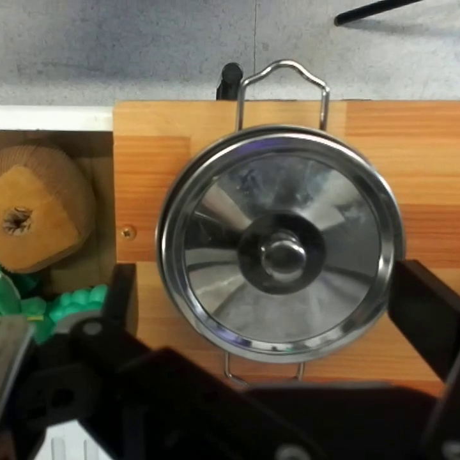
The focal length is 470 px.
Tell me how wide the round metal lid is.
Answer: 0.103 meters
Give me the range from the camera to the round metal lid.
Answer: 0.211 meters
